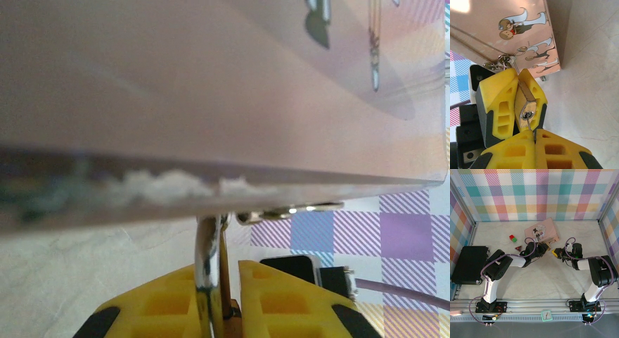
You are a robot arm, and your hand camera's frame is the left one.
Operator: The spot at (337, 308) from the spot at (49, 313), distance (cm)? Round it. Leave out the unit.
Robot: 14
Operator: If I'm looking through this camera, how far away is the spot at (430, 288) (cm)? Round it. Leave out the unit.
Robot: 51
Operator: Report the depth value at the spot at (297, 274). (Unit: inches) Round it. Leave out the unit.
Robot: 8
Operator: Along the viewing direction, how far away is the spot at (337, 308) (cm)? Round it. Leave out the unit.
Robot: 6
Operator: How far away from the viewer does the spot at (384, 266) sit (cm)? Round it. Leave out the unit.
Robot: 54
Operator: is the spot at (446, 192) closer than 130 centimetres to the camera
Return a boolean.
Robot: true
